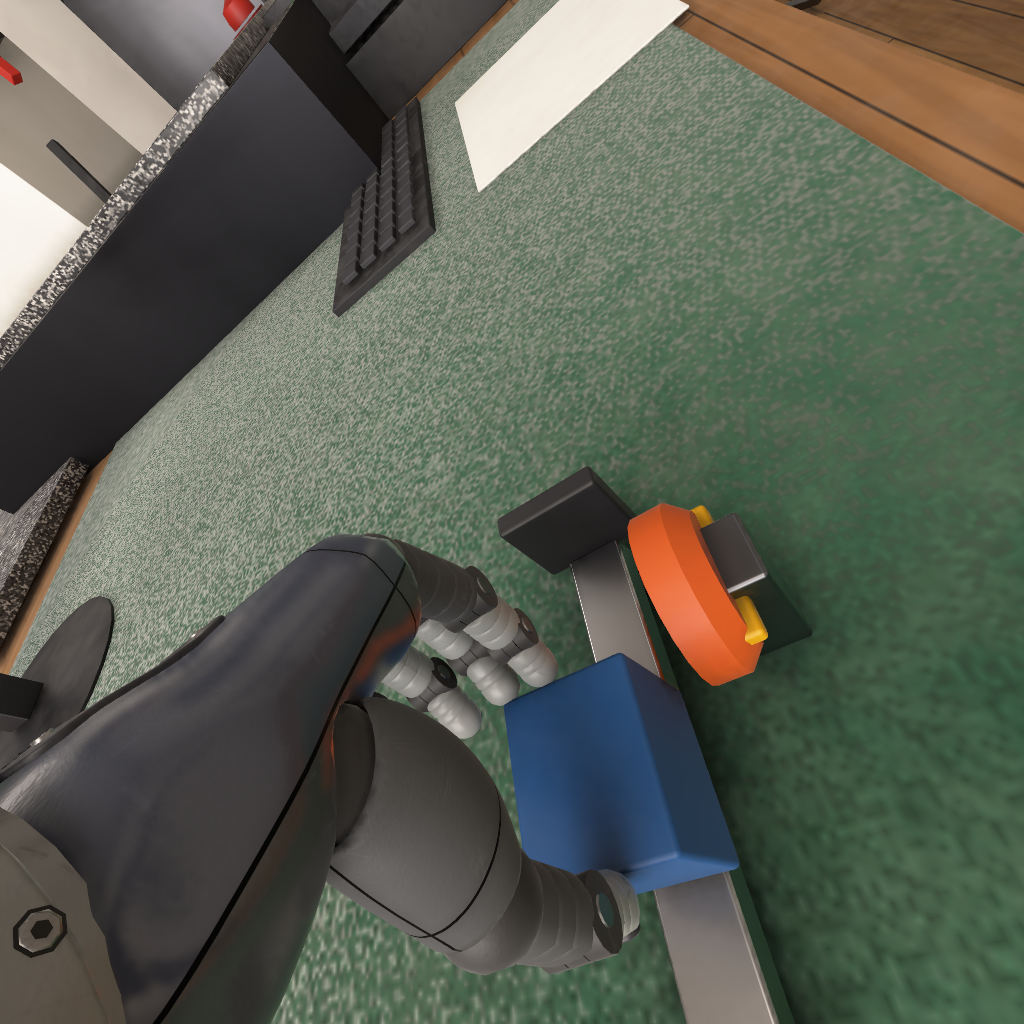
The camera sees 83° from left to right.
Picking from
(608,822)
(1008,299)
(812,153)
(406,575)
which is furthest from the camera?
(812,153)

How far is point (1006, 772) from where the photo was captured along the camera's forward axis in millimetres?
185

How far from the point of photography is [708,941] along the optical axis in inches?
7.50

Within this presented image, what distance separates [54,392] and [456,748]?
1458 millimetres

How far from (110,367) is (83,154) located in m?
0.715

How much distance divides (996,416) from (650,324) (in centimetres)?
20.8

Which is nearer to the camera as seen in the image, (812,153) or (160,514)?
(812,153)

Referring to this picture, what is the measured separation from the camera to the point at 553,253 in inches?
20.36

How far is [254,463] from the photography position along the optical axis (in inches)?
28.20

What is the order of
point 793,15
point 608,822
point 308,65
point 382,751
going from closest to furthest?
point 382,751 → point 608,822 → point 793,15 → point 308,65

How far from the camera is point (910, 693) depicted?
0.686 ft

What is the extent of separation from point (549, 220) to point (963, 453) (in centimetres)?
43.4

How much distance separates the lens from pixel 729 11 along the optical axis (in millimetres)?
546

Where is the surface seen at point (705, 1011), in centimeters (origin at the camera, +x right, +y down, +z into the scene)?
(6.2, 15.9, 18.2)

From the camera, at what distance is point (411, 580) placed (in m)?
0.134

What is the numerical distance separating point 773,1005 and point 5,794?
0.212 metres

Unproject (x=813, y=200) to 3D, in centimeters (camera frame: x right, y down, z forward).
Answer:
(18.7, -19.3, 35.5)

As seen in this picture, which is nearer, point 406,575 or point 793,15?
point 406,575

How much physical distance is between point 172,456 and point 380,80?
33.53 inches

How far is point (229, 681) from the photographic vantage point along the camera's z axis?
3.22 inches

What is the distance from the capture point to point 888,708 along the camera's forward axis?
211mm

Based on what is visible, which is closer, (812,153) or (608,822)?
(608,822)

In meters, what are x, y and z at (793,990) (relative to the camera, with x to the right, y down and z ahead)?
(0.094, 0.159, 0.190)
